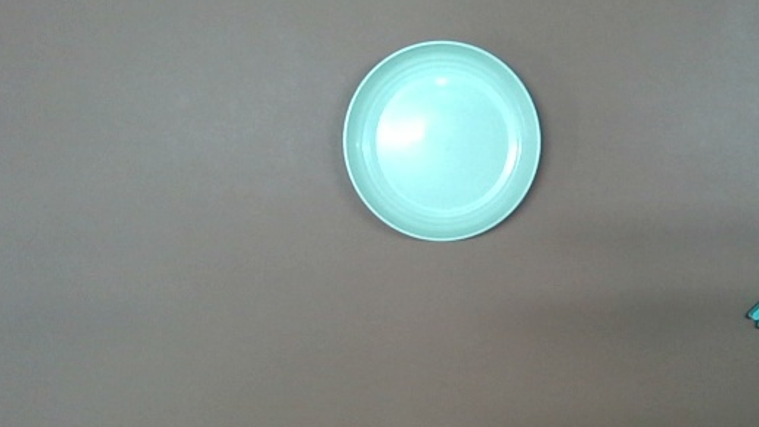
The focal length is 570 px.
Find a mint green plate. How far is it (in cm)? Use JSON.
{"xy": [443, 141], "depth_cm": 59.4}
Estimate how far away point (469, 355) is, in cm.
63.3
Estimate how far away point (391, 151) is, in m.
0.595
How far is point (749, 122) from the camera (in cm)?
59.2
